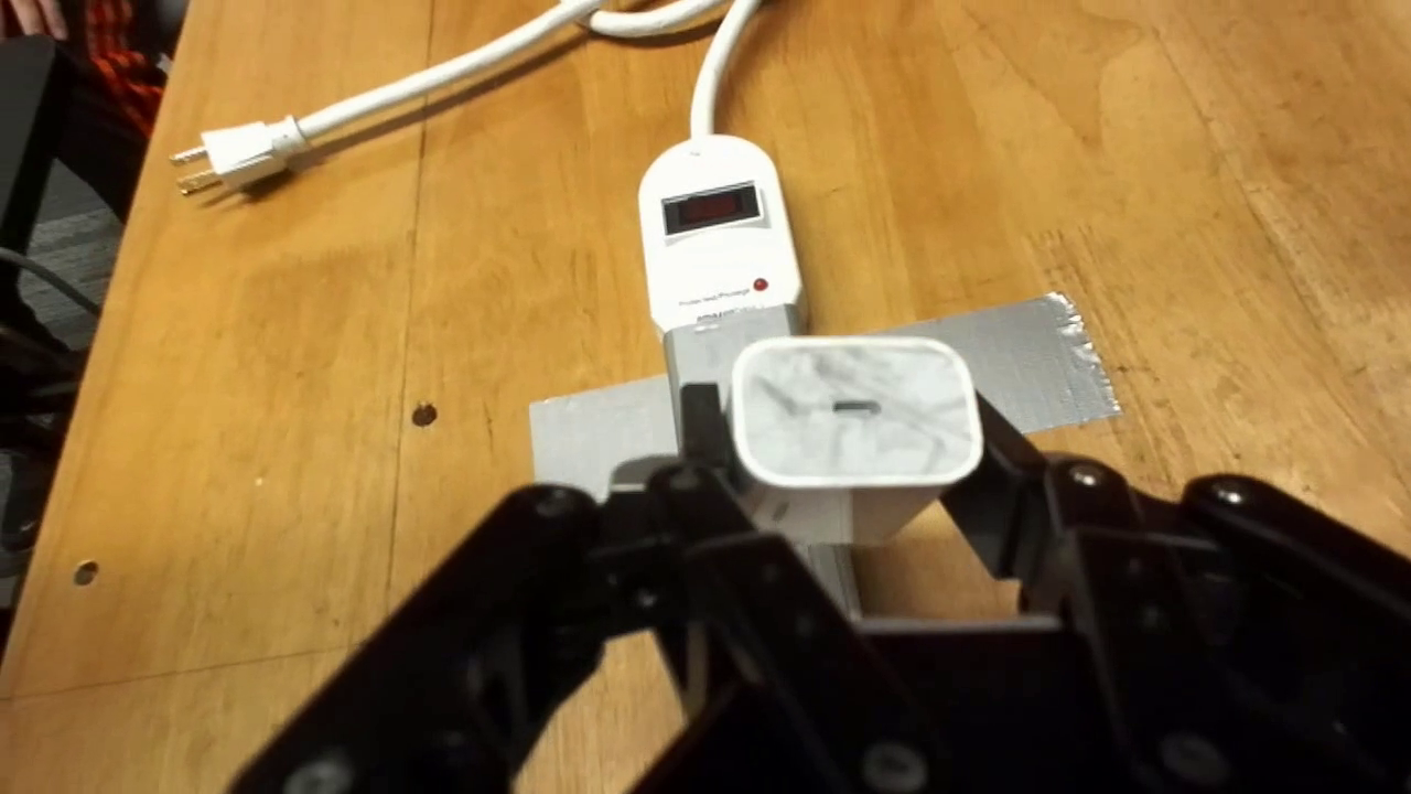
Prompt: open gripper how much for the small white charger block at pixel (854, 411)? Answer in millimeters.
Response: 42 millimeters, roughly.

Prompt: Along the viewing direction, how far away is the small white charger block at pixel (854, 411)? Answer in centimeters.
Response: Roughly 14.2 centimeters from the viewpoint.

